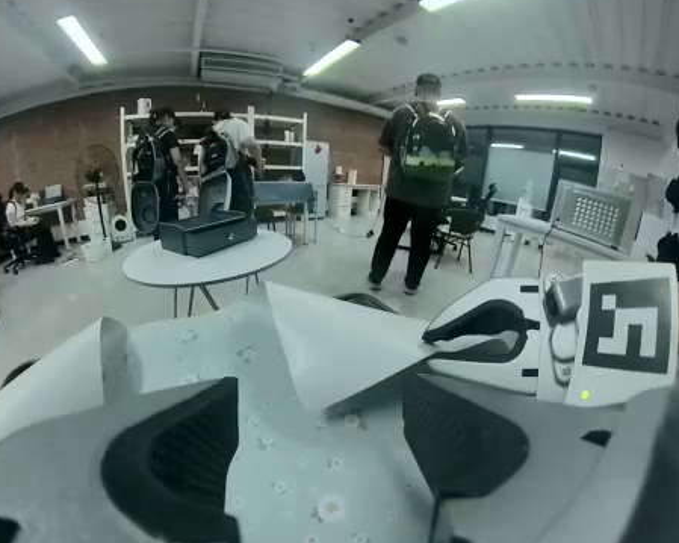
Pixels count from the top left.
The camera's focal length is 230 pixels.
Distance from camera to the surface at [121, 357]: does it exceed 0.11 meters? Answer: Yes.
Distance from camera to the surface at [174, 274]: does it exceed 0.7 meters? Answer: No.
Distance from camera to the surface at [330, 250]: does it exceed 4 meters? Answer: No.
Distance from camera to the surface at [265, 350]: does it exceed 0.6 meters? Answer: No.
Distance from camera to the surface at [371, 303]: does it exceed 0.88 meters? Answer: No.
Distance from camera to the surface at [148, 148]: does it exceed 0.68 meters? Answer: Yes.
